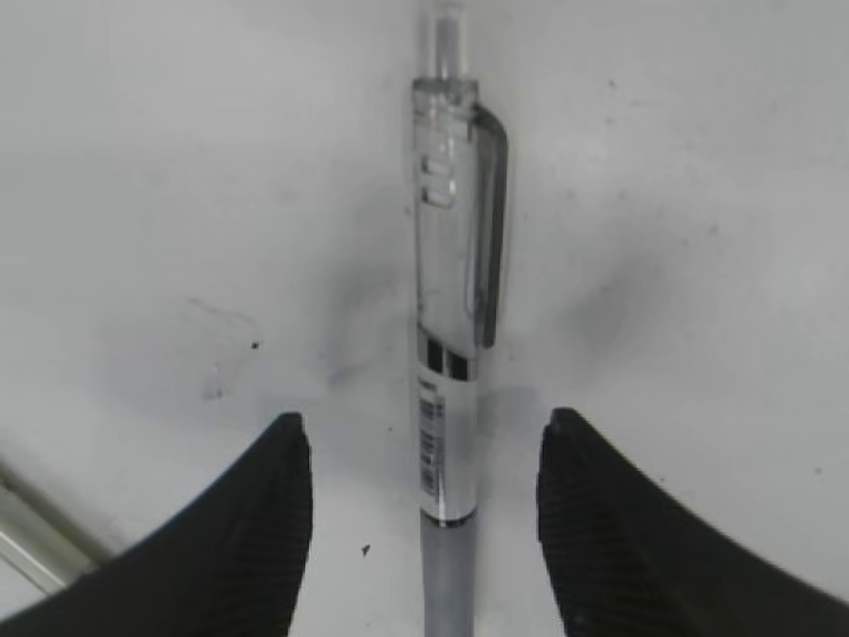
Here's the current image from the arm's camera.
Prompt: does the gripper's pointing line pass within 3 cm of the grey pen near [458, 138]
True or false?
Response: False.

